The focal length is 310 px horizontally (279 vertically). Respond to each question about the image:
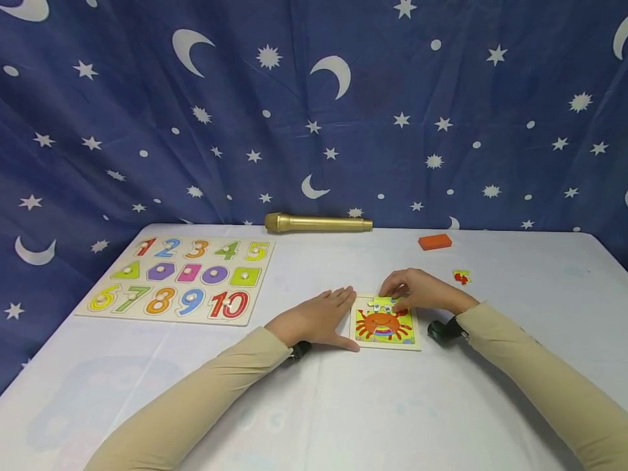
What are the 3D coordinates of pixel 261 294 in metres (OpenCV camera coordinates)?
(-0.091, 0.117, 0.563)

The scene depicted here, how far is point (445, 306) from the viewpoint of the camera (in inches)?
17.85

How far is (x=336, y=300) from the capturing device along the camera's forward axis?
514 millimetres

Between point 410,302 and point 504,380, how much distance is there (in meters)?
0.168

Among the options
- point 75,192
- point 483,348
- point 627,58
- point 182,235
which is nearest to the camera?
point 483,348

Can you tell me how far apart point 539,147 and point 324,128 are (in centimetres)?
38.9

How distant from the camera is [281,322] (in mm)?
422

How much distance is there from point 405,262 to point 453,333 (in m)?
0.173

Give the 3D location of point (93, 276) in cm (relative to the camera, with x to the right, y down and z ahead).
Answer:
(-42.2, 8.8, 62.8)

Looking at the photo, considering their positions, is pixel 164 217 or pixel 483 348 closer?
pixel 483 348

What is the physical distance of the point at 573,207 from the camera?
62.6cm

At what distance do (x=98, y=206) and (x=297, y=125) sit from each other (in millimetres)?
425

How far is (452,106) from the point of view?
19.48 inches

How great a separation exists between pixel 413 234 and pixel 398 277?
20.1cm

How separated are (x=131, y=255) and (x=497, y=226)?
30.58 inches

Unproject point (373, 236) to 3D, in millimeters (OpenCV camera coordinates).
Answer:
(131, 3, 676)

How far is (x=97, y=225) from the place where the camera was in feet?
2.090

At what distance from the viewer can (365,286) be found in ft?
1.844

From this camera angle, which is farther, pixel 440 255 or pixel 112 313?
pixel 440 255

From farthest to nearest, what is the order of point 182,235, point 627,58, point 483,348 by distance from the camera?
point 182,235
point 627,58
point 483,348

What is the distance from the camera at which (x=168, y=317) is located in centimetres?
53.3

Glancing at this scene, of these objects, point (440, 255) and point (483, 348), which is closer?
point (483, 348)

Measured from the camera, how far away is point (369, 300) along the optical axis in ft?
1.768
